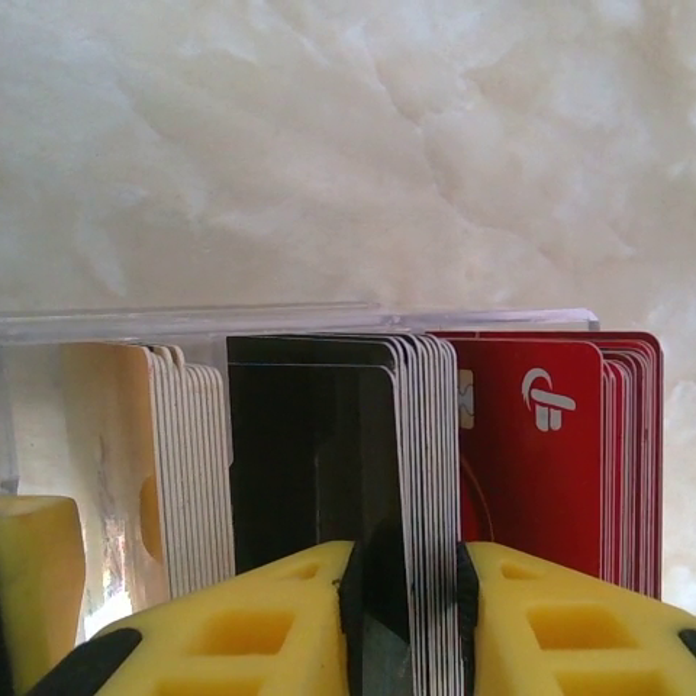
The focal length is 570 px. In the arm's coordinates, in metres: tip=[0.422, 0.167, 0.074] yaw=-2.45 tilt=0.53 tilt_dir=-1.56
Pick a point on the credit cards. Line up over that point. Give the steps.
Credit cards: at (525, 435)
Going straight down, the gripper lands at: (413, 569)
Error right in the image ~ 0.018 m
Error up in the image ~ 0.022 m
Image right, in the arm's axes = (cos(yaw), sin(yaw)) = (cos(-2.45), sin(-2.45)) = (-0.770, -0.638)
Image up, in the arm's axes = (-sin(yaw), cos(yaw)) = (0.638, -0.770)
Move = error right * image right + error up * image up = 0.018 * (-0.770, -0.638) + 0.022 * (0.638, -0.770) = (0.000, -0.028) m
Target = tip + move = (0.422, 0.167) + (0.000, -0.028) = (0.422, 0.139) m
Length of the move = sqrt(0.000**2 + (-0.028)**2) = 0.028 m
Already lined up (within 0.02 m)? 0.028 >= 0.02, so no
